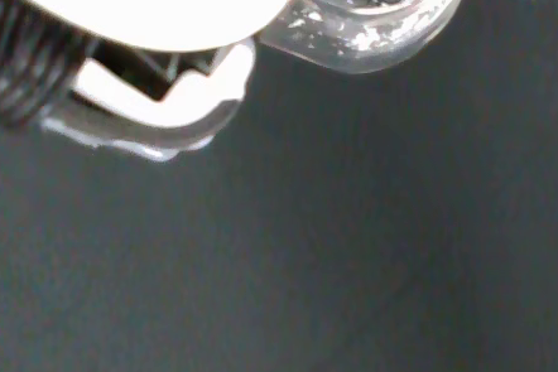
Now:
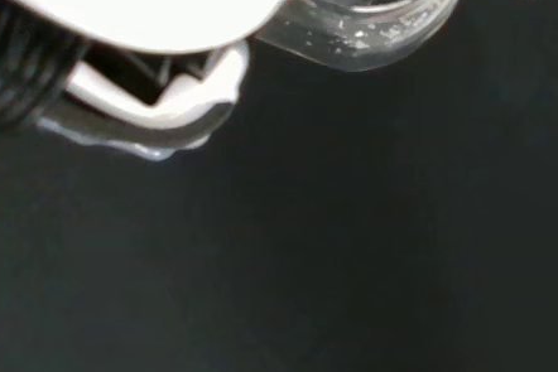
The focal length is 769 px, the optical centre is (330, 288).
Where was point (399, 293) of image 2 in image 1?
[461, 269]
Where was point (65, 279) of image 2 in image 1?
[121, 228]
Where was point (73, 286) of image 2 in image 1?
[129, 237]
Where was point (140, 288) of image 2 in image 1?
[197, 243]
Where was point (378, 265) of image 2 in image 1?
[441, 238]
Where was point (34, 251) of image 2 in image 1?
[91, 197]
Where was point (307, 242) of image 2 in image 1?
[370, 209]
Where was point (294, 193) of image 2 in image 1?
[360, 156]
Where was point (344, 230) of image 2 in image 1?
[408, 198]
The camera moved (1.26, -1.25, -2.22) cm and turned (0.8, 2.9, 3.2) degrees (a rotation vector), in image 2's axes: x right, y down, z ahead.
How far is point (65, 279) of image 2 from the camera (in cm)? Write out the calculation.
Match in image 1: (121, 228)
Lens distortion: small
Corrected for the turn = (121, 228) rotated by (-0.8, -2.9, -3.2) degrees = (76, 251)
Parallax in y = 251 − 279 = -28 px
Pixels from centre = 251 − 288 = -37 px
Depth = (focal length × move down − pixels from centre × move ahead) ÷ parallax = (769 × (-1.25) − (-37) × (-2.22)) ÷ (-28) = (-961.25 − 82.14) ÷ (-28) = -1043.39 ÷ (-28) = 37.3 cm
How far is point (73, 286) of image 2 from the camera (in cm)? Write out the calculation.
Match in image 1: (129, 237)
Lens distortion: small
Corrected for the turn = (129, 237) rotated by (-0.8, -2.9, -3.2) degrees = (85, 260)
Parallax in y = 260 − 286 = -26 px
Pixels from centre = 260 − 288 = -28 px
Depth = (focal length × move down − pixels from centre × move ahead) ÷ parallax = (769 × (-1.25) − (-28) × (-2.22)) ÷ (-26) = (-961.25 − 62.16) ÷ (-26) = -1023.41 ÷ (-26) = 39.4 cm
